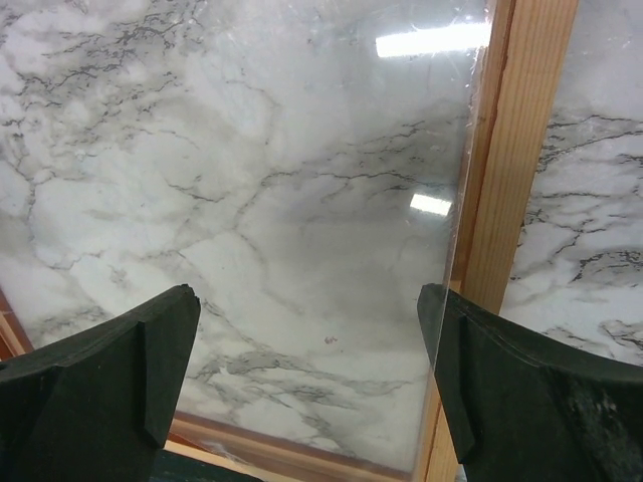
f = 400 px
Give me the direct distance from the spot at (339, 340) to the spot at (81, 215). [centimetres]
15.6 cm
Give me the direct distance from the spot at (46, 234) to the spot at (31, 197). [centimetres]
2.4 cm
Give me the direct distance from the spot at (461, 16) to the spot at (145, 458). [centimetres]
15.9 cm
